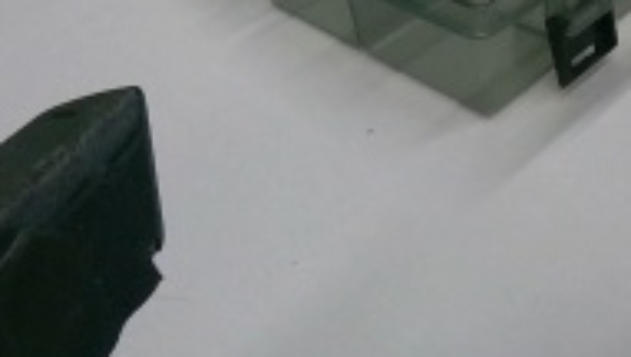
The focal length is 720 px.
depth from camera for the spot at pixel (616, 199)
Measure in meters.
Roughly 0.19 m
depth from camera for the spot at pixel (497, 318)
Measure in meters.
Roughly 0.17 m
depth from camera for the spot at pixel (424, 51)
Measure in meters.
Roughly 0.24 m
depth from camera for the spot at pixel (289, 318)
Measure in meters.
Roughly 0.19 m
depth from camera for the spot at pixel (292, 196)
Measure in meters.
Roughly 0.22 m
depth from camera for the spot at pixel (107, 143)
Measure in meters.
Roughly 0.09 m
